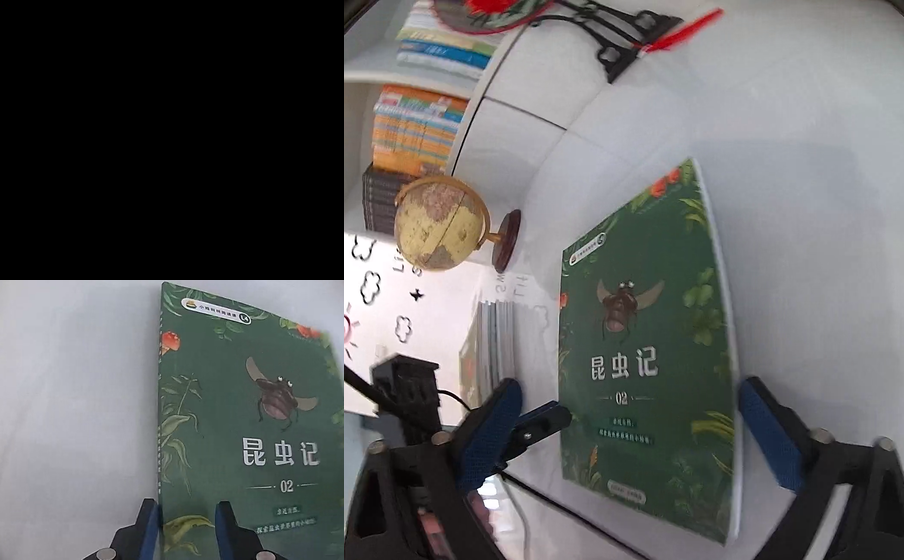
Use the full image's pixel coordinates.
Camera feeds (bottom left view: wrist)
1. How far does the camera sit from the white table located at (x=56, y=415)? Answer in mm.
Around 121 mm.
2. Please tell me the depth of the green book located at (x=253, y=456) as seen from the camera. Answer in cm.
That's 13.2 cm.
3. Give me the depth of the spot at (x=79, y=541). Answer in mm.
The spot at (x=79, y=541) sits about 105 mm away.
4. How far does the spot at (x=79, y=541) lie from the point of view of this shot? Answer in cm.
Maybe 10.5 cm.
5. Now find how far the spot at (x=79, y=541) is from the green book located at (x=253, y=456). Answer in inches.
Roughly 3.9 in.
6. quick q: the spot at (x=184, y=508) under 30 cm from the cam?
yep
